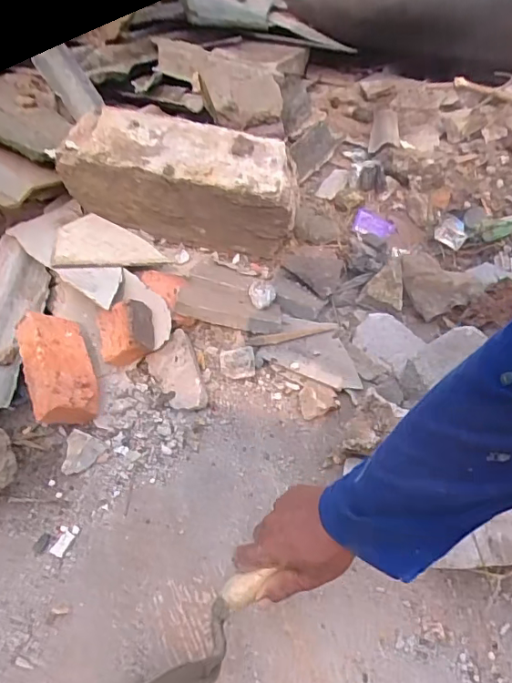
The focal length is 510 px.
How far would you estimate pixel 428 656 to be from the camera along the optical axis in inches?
21.64

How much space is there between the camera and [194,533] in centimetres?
62.9

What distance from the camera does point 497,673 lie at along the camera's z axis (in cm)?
54.2

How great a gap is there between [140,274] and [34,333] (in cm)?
21.1

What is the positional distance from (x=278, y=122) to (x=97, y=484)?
87.5 centimetres

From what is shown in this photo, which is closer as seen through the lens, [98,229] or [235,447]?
[235,447]

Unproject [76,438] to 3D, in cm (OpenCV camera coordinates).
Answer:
(-24.6, 13.3, 69.4)

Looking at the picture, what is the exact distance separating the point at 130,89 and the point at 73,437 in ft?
3.141

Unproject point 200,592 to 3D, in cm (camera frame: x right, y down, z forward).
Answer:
(-6.3, 28.7, 58.1)

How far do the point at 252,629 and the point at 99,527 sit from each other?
220 mm

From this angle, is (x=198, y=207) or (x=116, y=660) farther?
(x=198, y=207)

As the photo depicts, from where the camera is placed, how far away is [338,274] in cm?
91.2

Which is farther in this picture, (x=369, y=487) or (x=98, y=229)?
(x=98, y=229)

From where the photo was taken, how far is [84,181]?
2.991 ft

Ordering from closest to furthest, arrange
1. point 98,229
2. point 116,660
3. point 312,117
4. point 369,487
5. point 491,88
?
point 369,487 → point 116,660 → point 98,229 → point 491,88 → point 312,117

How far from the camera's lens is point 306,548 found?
0.460 m

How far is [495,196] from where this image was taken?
1006 millimetres

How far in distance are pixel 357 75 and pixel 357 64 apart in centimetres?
3.6

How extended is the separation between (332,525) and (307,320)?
0.451 m

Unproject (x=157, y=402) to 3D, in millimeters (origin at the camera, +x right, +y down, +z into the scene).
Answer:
(-146, 91, 749)

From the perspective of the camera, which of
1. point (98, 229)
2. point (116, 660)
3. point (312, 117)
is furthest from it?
point (312, 117)

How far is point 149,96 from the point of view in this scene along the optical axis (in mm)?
1252

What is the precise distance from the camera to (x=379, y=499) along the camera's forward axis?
40.1 centimetres
